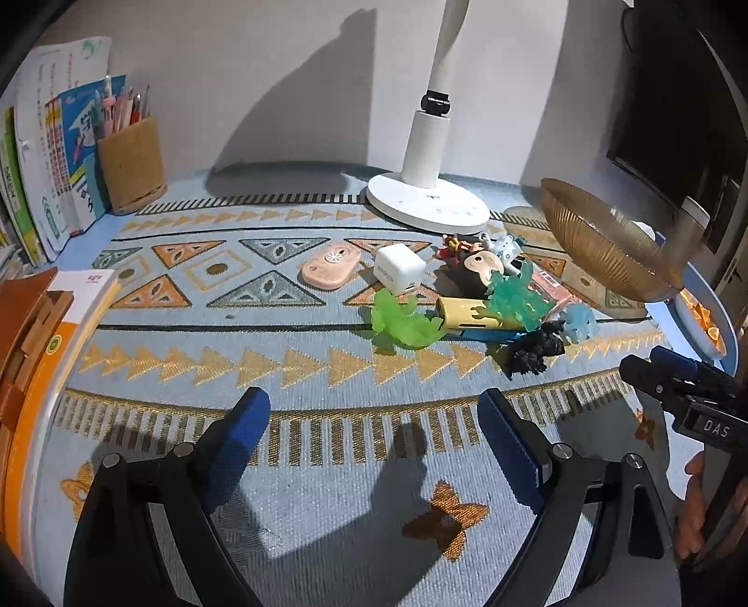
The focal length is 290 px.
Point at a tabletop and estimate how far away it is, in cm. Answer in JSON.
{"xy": [327, 537], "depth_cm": 9.7}
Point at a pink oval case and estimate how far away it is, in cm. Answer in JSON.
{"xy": [331, 270], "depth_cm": 20.9}
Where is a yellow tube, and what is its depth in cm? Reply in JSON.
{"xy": [472, 314], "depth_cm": 17.5}
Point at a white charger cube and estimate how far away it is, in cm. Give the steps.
Pixel: (400, 270)
Edge pixels: (377, 250), (419, 286)
Apparent size = √((419 - 377)² + (286 - 250)²) = 55 px
Physical size ≈ 4.1 cm
Depth = focal length × physical size / apparent size = 290 × 4.1 / 55 = 21.6 cm
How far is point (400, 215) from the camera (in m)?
0.287
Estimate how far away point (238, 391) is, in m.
0.142
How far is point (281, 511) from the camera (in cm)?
10.2
